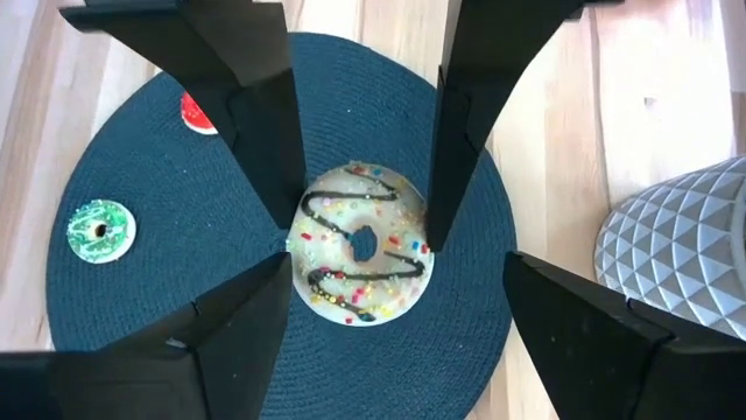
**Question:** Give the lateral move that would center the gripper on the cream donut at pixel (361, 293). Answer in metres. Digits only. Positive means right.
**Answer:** -0.013

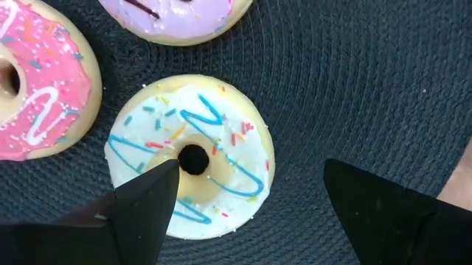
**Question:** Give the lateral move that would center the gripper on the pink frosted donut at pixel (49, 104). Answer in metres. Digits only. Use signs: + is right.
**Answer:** -0.092

